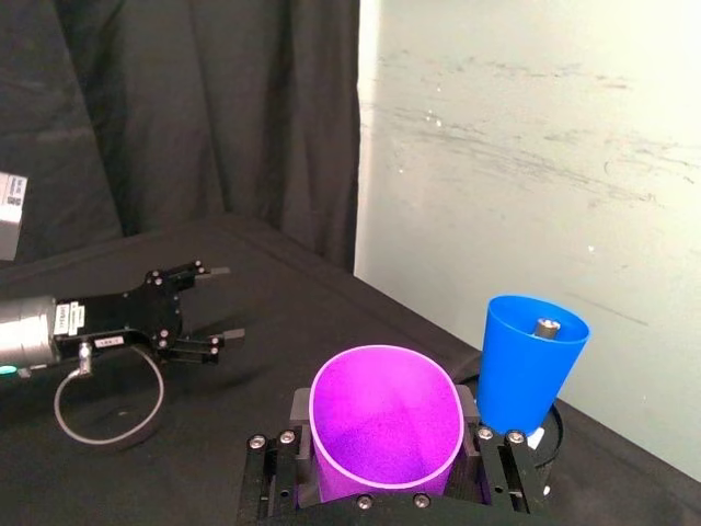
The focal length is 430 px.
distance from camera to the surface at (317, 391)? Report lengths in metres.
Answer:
0.157
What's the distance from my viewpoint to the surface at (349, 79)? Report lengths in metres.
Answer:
0.854
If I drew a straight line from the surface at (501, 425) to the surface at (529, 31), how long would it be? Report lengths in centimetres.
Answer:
59.4
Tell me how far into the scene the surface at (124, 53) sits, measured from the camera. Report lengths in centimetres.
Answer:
66.6
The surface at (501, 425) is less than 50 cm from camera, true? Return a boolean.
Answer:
true
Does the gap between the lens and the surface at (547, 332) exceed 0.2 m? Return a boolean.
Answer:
true
